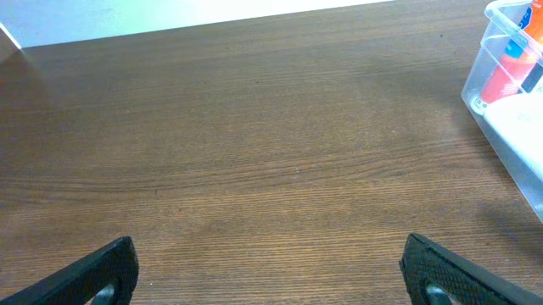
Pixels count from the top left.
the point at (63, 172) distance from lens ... 320 mm
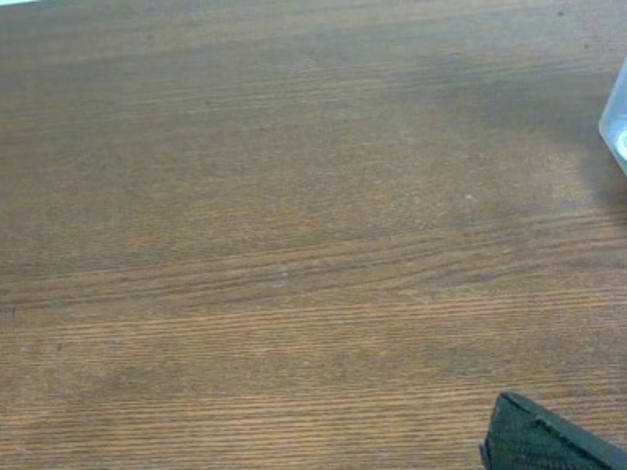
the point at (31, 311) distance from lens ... 265 mm
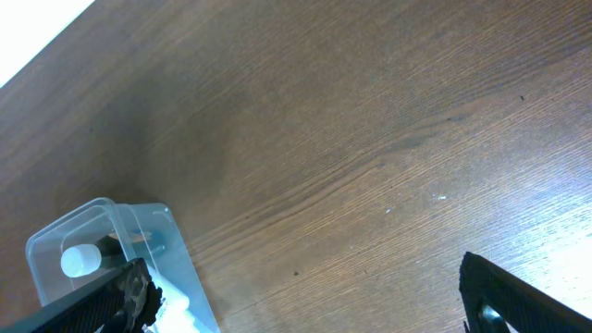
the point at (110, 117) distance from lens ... 429 mm
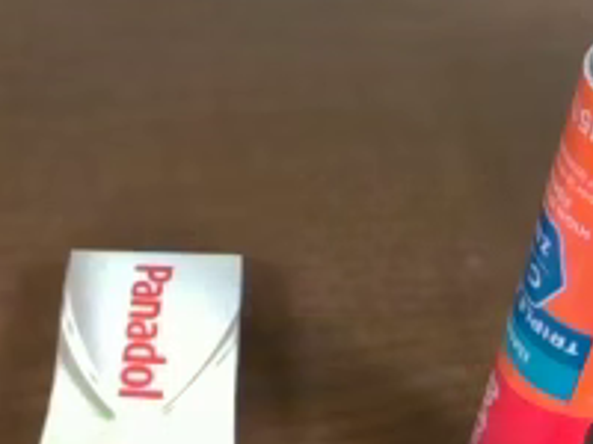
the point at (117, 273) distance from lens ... 272 mm
